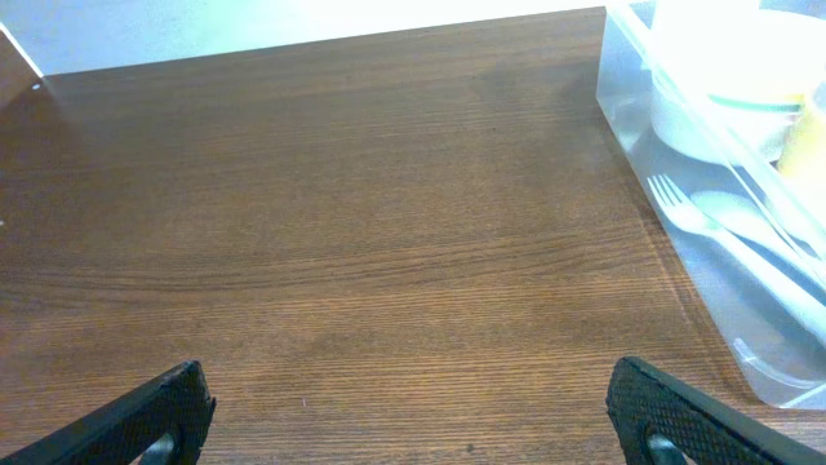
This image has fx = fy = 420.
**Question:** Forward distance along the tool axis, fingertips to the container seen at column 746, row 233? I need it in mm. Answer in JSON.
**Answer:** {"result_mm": 103}

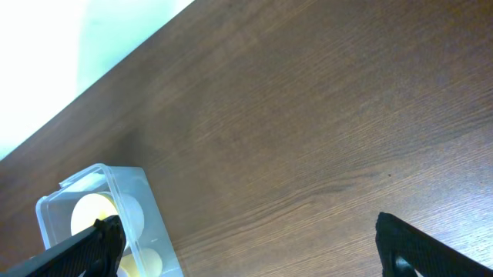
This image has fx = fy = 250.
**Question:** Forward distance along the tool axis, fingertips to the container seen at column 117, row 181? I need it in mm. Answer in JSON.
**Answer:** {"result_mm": 266}

